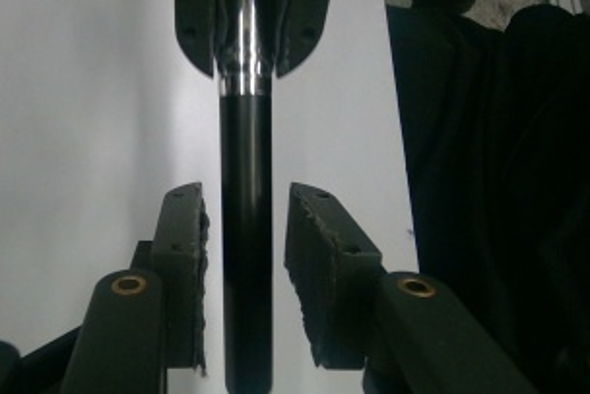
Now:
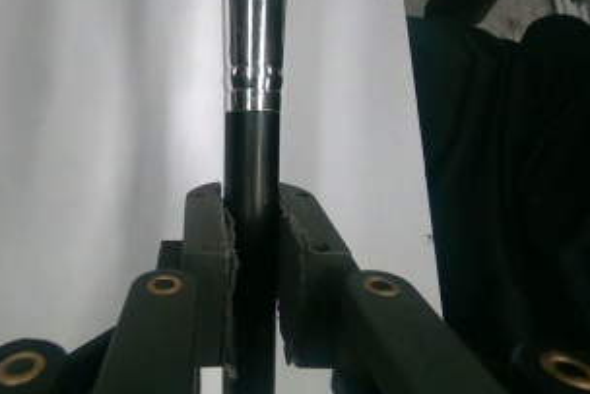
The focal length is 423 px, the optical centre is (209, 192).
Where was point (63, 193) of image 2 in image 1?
[42, 198]
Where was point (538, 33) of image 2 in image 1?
[522, 23]
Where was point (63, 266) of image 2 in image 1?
[44, 272]
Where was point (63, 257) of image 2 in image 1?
[44, 263]
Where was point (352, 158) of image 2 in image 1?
[332, 156]
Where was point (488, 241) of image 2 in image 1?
[472, 233]
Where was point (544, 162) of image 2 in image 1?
[527, 152]
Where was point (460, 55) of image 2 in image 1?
[445, 46]
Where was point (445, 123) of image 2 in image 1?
[430, 115]
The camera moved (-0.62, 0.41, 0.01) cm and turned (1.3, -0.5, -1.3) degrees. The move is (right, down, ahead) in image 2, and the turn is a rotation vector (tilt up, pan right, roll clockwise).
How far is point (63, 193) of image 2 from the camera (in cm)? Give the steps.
Match in image 1: (42, 198)
Lens distortion: small
Corrected for the turn = (42, 198) rotated by (-1.3, 0.5, 1.3) degrees = (46, 204)
Shift in x = 46 − 63 = -17 px
Pixels from centre = 46 − 209 = -163 px
Depth = (focal length × move right − pixels from centre × move ahead) ÷ shift = (423 × (-0.62) − (-163) × 0.01) ÷ (-17) = (-262.26 − (-1.63)) ÷ (-17) = -260.63 ÷ (-17) = 15.3 cm
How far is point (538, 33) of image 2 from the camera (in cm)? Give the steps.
Match in image 1: (522, 23)
Lens distortion: small
Corrected for the turn = (522, 23) rotated by (-1.3, 0.5, 1.3) degrees = (529, 40)
Shift in x = 529 − 538 = -9 px, too small to triangulate
Estimated depth ≈ 27.8 cm
